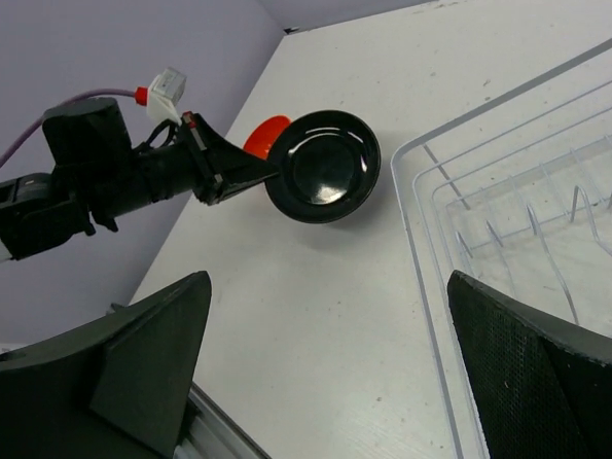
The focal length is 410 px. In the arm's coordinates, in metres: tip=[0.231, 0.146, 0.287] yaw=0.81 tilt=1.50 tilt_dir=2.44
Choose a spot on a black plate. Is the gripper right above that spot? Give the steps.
Black plate: pixel (327, 157)
Spot straight below the gripper: (524, 393)
Gap right in the picture ≈ -0.146 m
Gap up in the picture ≈ 0.282 m
Picture right, in the arm's axes = (cos(yaw), sin(yaw)) = (cos(0.81), sin(0.81)) = (0.689, 0.724)
Picture up, in the arm's axes = (-sin(yaw), cos(yaw)) = (-0.724, 0.689)
Move = gap right × picture right + gap up × picture up = -0.146 × (0.689, 0.724) + 0.282 × (-0.724, 0.689) = (-0.305, 0.089) m
Target = tip + move = (0.231, 0.146) + (-0.305, 0.089) = (-0.074, 0.235) m
Distance to move = √((-0.305)² + 0.089²) = 0.318 m
Lined up (within 0.02 m)? 0.318 ≥ 0.02, so no
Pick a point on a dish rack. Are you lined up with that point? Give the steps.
Dish rack: pixel (526, 199)
Spot straight below the gripper: (524, 393)
Gap right in the picture ≈ 0.048 m
Gap up in the picture ≈ 0.180 m
Picture right, in the arm's axes = (cos(yaw), sin(yaw)) = (cos(0.81), sin(0.81)) = (0.689, 0.724)
Picture up, in the arm's axes = (-sin(yaw), cos(yaw)) = (-0.724, 0.689)
Move = gap right × picture right + gap up × picture up = 0.048 × (0.689, 0.724) + 0.180 × (-0.724, 0.689) = (-0.097, 0.159) m
Target = tip + move = (0.231, 0.146) + (-0.097, 0.159) = (0.134, 0.305) m
Distance to move = √((-0.097)² + 0.159²) = 0.186 m
Lined up (within 0.02 m)? 0.186 ≥ 0.02, so no
